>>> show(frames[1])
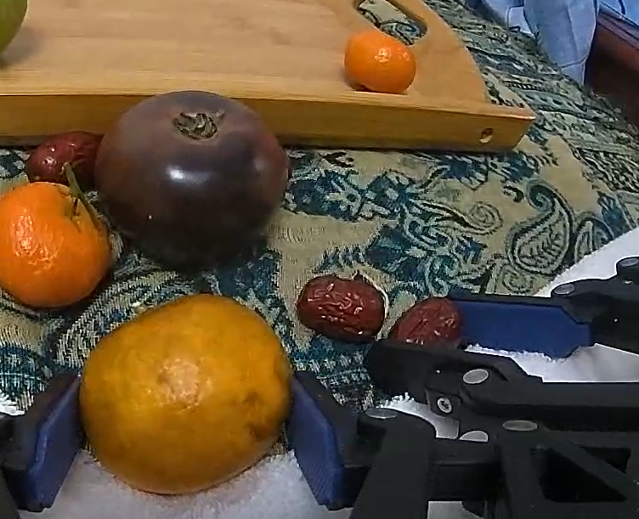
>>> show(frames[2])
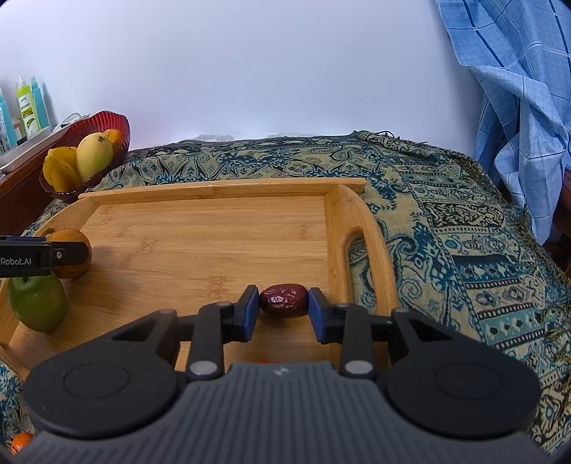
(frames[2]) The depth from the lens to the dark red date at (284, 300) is 13.5 cm.
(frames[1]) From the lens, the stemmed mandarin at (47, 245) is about 17.2 cm away.
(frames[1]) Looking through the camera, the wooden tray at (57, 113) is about 22.3 cm away.
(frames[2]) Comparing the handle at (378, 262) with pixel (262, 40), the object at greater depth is pixel (262, 40).
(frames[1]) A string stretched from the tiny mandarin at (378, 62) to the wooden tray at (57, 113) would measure 16.5 cm.
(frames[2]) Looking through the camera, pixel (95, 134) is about 35.6 cm away.
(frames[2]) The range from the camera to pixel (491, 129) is 43.4 cm.
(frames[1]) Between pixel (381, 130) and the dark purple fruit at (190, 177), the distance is 12.5 cm.
